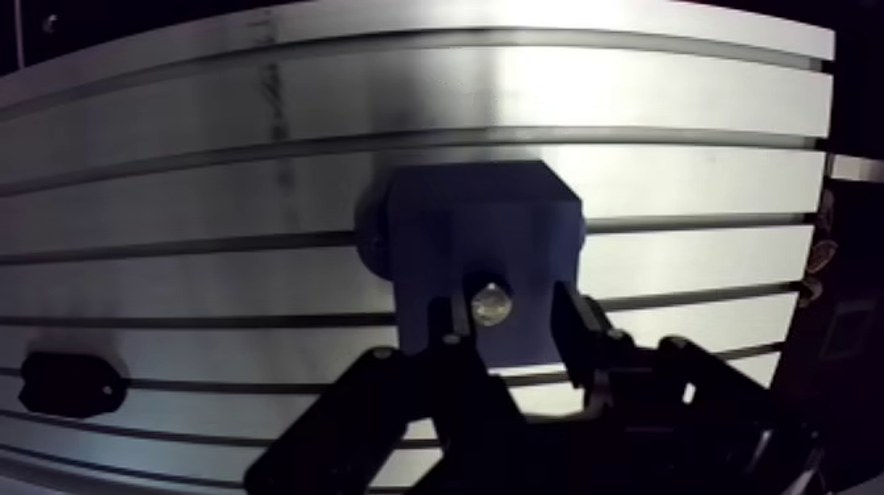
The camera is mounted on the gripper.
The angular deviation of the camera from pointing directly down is 23°.
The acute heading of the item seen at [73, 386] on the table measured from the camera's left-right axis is 3°.
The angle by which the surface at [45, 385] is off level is 48°.
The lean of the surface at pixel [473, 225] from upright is 83°.
